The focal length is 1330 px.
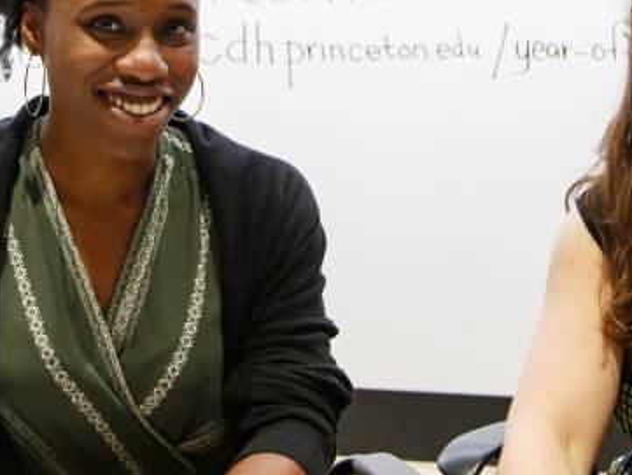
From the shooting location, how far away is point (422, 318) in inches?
137

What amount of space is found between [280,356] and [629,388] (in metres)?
0.46

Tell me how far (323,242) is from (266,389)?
24cm

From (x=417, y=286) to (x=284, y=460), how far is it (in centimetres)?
188

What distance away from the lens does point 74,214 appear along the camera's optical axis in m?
1.77

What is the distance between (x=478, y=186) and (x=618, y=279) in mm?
1667

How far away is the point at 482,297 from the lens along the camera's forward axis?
3438 millimetres

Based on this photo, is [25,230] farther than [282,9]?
No

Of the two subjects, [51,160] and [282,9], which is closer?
[51,160]

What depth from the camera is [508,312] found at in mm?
3440

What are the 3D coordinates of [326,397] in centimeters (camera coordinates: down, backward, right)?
(21, -175, 1)

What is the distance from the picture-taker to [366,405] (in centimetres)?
356

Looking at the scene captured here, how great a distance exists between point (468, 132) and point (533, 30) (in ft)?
0.98

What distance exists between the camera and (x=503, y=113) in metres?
3.30

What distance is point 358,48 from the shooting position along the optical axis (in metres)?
3.32

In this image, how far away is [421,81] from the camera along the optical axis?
3.31m

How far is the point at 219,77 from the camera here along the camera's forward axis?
11.2 feet

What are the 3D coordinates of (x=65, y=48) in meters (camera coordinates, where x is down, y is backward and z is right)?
(-0.24, -1.67, -0.32)

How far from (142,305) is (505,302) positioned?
1832 mm

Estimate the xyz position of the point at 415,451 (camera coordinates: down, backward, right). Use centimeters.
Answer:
(57, -357, 27)

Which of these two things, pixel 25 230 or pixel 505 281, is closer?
pixel 25 230
